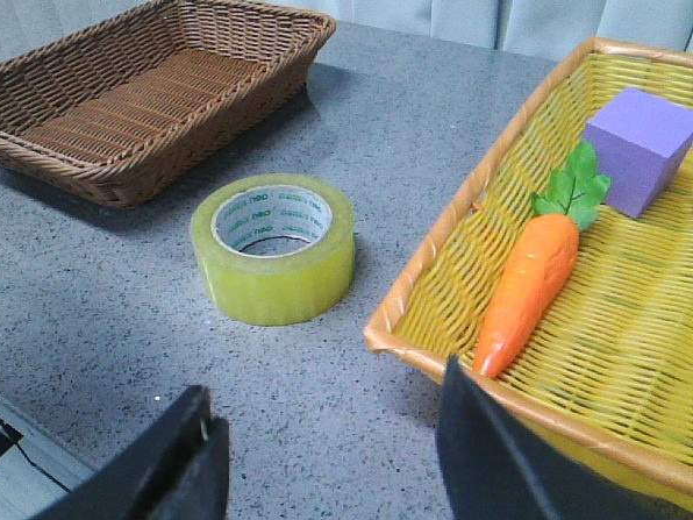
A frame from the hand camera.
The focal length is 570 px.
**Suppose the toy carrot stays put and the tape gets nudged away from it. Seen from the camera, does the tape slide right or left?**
left

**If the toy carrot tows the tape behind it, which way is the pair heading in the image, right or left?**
right

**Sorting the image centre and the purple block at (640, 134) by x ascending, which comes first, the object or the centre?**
the centre

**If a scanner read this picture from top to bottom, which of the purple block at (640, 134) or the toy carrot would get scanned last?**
the toy carrot

